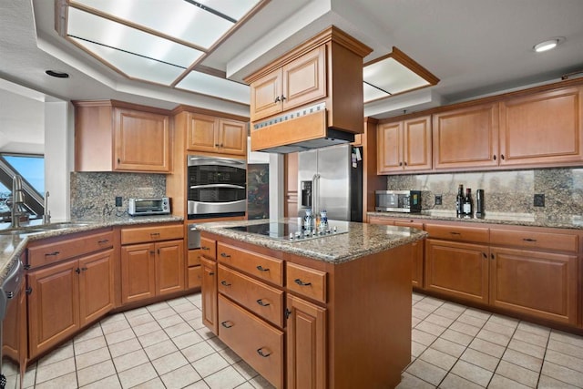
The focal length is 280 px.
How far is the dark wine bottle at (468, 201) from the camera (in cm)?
334.0
